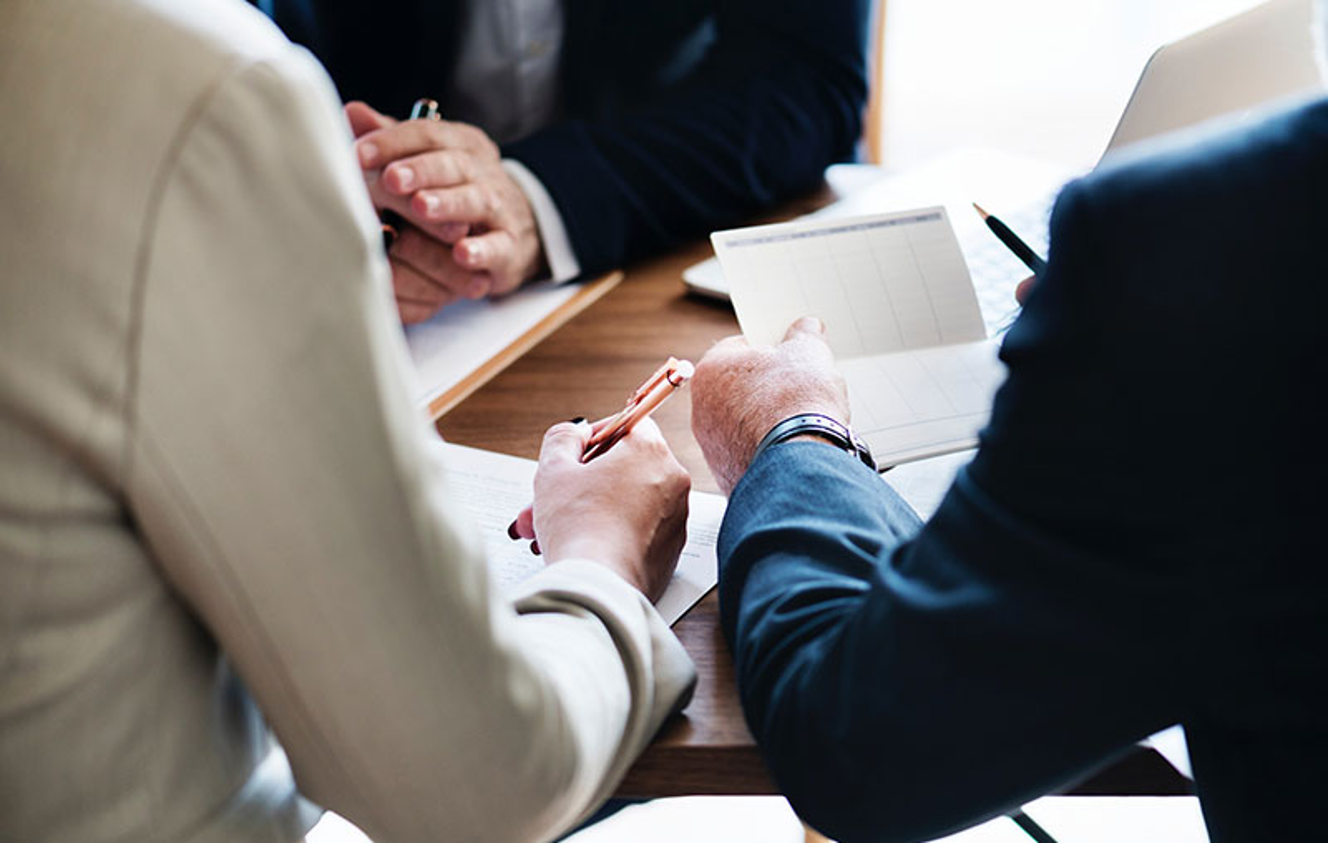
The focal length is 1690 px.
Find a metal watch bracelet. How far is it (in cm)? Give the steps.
Location: (817, 430)
Edges: (771, 428), (865, 443)
Size in the image = √((865 - 771)² + (443 - 428)²) = 95 px
Real size ≈ 5.1 cm
Depth = focal length × real size / size in the image = 1690 × 5.1 / 95 = 90.7 cm
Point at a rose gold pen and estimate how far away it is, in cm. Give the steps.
Location: (629, 415)
Edges: (512, 538), (684, 360)
Size in the image = √((684 - 512)² + (538 - 360)²) = 248 px
Real size ≈ 13.9 cm
Depth = focal length × real size / size in the image = 1690 × 13.9 / 248 = 94.7 cm
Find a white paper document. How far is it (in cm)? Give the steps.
Location: (877, 319)
Edges: (761, 226), (986, 415)
Size in the image = √((986 - 761)² + (415 - 226)²) = 294 px
Real size ≈ 18.6 cm
Depth = focal length × real size / size in the image = 1690 × 18.6 / 294 = 106.9 cm
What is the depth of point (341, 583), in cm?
69.4
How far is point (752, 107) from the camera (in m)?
1.347
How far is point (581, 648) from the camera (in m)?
0.794
